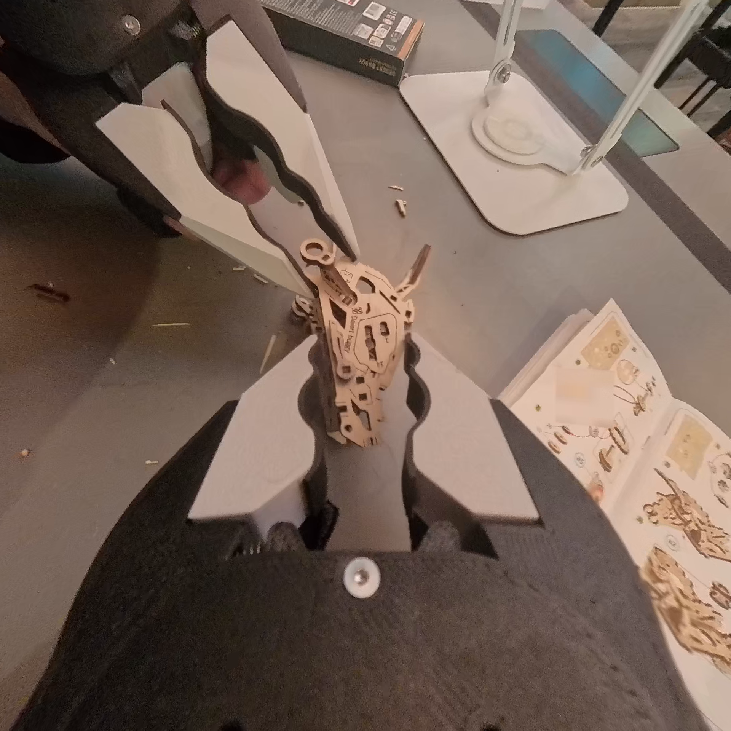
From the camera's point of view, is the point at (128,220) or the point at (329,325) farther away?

the point at (128,220)

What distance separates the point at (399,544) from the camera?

16.2 cm

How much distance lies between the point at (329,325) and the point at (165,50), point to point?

12.8 cm

